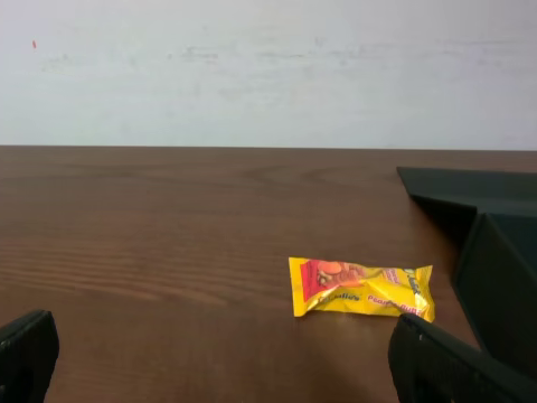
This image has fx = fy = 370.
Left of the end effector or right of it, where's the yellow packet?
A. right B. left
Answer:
A
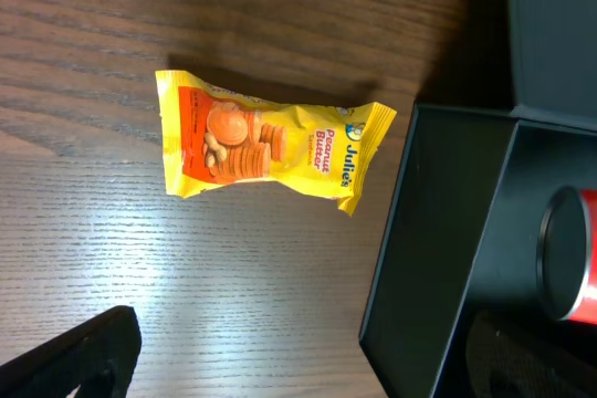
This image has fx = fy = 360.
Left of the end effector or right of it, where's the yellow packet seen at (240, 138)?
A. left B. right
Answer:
A
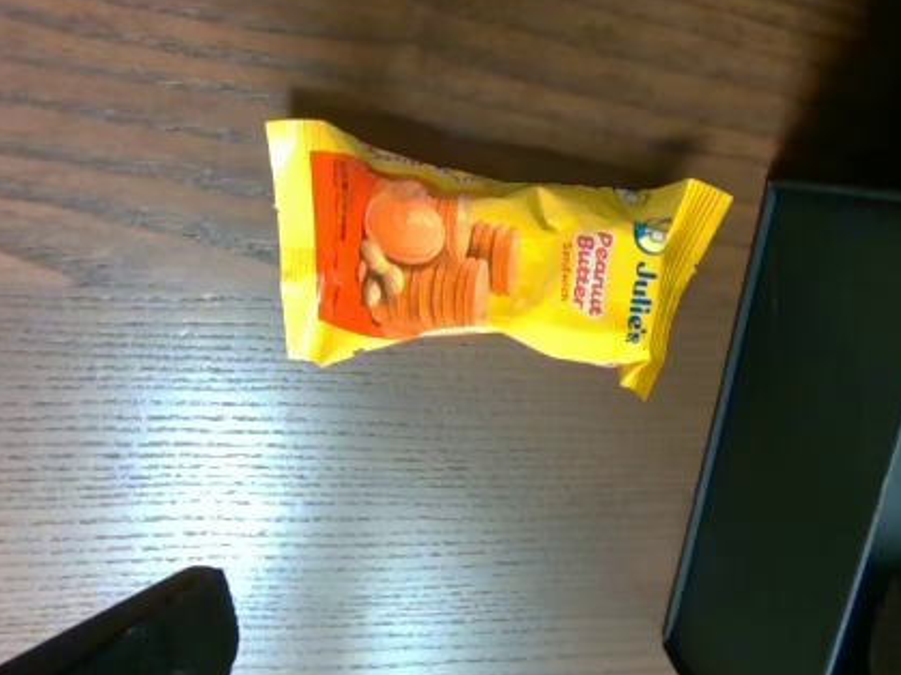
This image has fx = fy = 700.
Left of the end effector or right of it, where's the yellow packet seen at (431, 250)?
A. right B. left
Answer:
B
